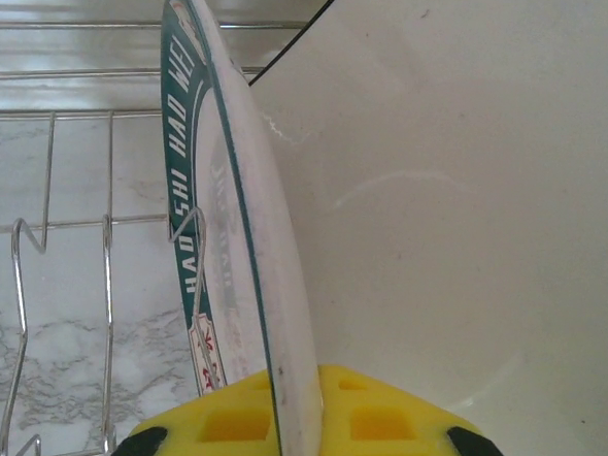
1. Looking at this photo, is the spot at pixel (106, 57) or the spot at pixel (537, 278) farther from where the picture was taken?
The spot at pixel (106, 57).
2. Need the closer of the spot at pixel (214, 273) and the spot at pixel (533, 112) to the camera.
The spot at pixel (533, 112).
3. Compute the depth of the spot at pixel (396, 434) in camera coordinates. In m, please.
Approx. 0.069 m.
